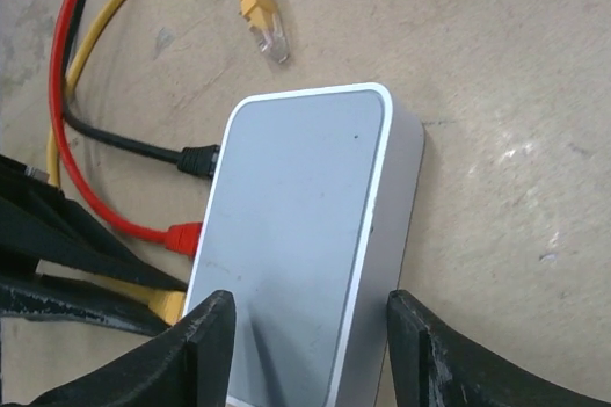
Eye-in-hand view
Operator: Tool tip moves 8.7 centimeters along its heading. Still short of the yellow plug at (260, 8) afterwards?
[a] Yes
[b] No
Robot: a
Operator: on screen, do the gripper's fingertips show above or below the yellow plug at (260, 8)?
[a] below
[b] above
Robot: a
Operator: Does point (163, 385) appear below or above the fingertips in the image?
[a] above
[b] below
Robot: b
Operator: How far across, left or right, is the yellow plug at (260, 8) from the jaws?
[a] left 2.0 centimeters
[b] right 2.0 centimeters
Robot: a
